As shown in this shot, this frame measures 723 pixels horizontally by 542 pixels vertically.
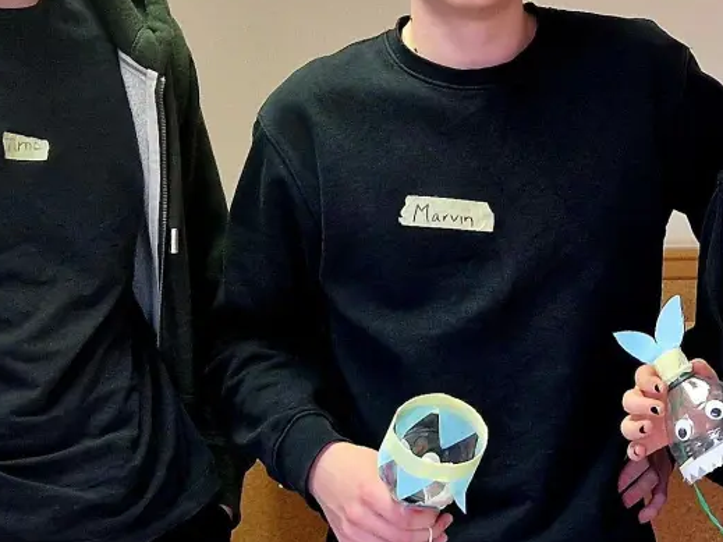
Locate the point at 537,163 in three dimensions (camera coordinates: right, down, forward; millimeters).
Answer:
(202, -124, 1822)

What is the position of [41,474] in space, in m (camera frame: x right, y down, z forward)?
(-0.34, 0.21, 1.71)

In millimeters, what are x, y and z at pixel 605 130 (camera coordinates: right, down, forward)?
(286, -165, 1856)

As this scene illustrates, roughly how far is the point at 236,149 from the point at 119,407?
2.44 meters

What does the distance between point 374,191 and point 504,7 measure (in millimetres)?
264

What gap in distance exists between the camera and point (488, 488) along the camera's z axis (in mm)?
1793

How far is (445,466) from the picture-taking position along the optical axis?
1.63m

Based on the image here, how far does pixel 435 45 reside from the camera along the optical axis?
1867 millimetres

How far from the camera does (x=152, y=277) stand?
1876 mm

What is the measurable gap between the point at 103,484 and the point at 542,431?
0.48 metres

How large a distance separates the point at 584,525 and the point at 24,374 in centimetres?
63

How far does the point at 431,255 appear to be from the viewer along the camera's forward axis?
1819 mm

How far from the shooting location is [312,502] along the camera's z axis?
182cm

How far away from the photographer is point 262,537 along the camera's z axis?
4.20 meters

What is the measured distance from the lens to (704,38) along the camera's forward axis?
4113 millimetres

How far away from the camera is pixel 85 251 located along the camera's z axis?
5.84ft
